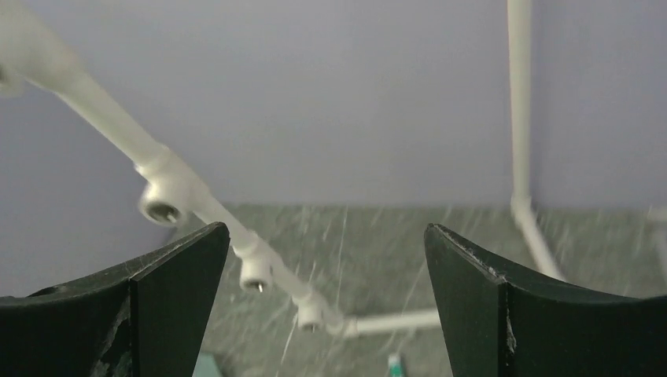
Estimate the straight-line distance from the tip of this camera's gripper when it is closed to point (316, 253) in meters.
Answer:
0.642

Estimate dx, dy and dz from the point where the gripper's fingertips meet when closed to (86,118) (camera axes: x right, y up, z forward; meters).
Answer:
(-0.189, 0.072, 0.111)

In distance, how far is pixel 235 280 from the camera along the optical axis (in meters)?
0.809

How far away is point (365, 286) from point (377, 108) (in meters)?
0.346

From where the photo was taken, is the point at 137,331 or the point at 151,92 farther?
the point at 151,92

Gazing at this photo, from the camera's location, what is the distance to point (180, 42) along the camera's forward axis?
61.5 cm

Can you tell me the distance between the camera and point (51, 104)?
0.764 metres

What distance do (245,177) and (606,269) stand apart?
0.779m

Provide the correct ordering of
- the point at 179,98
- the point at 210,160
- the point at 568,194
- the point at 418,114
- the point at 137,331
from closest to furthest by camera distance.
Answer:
the point at 137,331 → the point at 418,114 → the point at 568,194 → the point at 179,98 → the point at 210,160

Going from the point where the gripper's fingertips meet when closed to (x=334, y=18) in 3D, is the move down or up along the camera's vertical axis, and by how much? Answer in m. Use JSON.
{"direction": "up", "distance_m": 0.265}

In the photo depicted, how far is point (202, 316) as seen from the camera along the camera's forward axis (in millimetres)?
123

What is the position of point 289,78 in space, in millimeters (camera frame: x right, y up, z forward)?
(-90, 192, 605)

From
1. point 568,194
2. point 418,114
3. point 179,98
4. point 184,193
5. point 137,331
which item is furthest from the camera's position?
point 179,98

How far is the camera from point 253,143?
774 mm

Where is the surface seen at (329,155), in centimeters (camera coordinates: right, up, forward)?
(-2.1, 6.6, 72.7)

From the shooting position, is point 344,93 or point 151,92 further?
point 151,92

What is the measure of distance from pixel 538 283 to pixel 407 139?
0.570m

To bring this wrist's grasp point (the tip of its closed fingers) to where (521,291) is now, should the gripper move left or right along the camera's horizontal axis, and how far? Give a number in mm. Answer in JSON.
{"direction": "right", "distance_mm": 44}

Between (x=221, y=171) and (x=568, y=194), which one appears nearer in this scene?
(x=568, y=194)

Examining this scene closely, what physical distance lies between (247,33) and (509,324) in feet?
1.942

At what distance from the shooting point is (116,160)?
89.2 centimetres

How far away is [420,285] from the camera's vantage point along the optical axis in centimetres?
64.1

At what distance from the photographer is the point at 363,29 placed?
0.495 metres

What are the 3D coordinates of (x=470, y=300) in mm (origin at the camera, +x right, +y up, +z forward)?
(38, -33, 97)

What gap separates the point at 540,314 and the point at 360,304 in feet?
2.059

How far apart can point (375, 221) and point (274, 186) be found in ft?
0.919

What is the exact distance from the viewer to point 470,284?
0.097 metres
